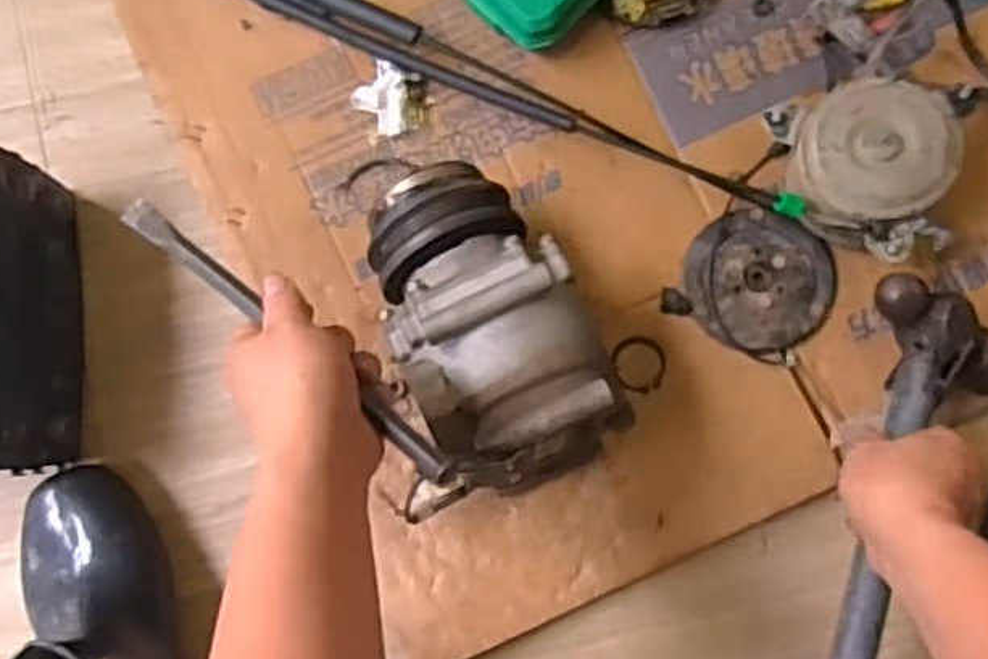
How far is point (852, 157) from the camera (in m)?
0.632
